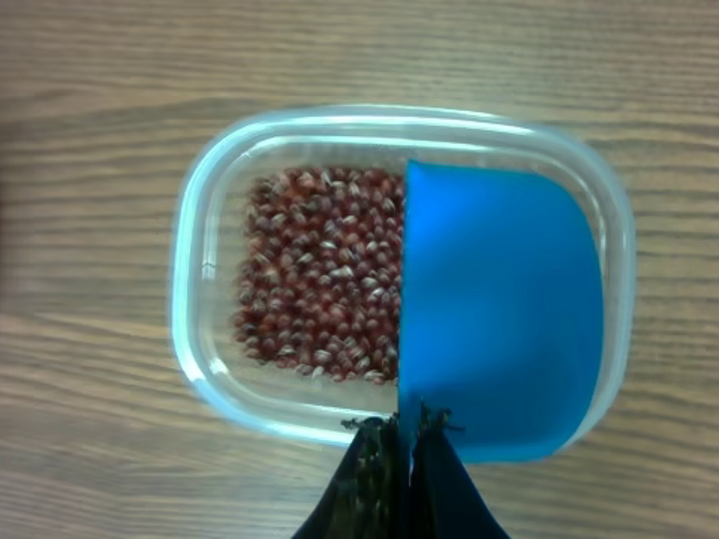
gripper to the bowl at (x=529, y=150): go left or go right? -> Right
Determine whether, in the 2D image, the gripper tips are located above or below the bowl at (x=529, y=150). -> Below
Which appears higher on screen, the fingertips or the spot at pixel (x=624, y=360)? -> The spot at pixel (x=624, y=360)
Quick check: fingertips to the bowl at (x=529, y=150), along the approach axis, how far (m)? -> Approximately 0.095 m
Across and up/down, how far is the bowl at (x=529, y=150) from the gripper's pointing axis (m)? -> Right by 0.039 m, up by 0.039 m
